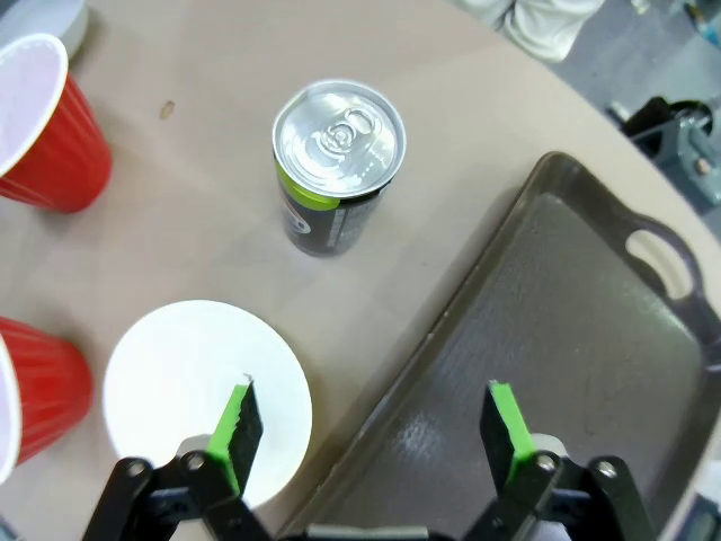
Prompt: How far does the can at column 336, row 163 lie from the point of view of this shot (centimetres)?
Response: 14.7

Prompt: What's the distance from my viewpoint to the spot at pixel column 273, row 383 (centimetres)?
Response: 20.0

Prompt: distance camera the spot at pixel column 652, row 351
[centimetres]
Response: 27.7

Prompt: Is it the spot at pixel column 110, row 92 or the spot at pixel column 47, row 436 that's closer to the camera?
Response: spot at pixel column 47, row 436

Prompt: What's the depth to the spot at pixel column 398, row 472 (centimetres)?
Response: 24.0

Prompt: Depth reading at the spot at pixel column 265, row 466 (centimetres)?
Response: 19.3

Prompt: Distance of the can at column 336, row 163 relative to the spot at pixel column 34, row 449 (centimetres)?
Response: 20.2

